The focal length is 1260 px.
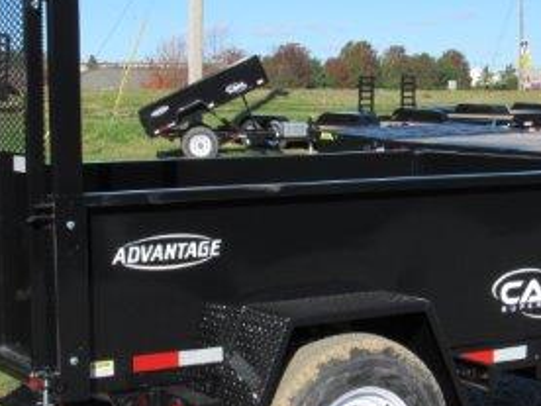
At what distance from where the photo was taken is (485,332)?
5.60 metres

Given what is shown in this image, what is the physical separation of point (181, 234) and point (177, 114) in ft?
66.4

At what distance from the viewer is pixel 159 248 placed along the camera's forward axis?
4.73 meters

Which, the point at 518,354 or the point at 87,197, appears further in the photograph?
the point at 518,354

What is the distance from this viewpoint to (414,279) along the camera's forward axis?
537 cm

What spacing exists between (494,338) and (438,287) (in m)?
0.42

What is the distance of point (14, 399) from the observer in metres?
7.08

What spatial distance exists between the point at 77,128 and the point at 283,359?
3.81 ft

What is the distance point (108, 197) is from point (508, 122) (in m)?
22.6

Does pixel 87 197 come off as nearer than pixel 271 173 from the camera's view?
Yes

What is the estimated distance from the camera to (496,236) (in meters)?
5.59

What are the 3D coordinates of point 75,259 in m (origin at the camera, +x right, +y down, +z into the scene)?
(-0.70, 0.20, 4.52)

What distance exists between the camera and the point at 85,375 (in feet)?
15.1

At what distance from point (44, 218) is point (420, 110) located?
25264mm

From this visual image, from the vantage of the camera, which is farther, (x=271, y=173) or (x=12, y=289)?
(x=271, y=173)

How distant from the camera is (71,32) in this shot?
4.52 metres

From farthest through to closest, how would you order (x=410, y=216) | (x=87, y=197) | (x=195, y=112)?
(x=195, y=112), (x=410, y=216), (x=87, y=197)

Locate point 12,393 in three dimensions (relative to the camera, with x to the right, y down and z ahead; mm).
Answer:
(-1492, 1100, 7245)

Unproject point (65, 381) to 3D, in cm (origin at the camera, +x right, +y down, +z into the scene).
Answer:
(-75, 65, 457)

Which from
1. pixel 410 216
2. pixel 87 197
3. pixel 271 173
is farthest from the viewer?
pixel 271 173

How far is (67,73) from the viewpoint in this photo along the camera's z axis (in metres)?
4.51

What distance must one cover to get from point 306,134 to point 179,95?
9.58ft

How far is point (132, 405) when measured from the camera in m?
4.84
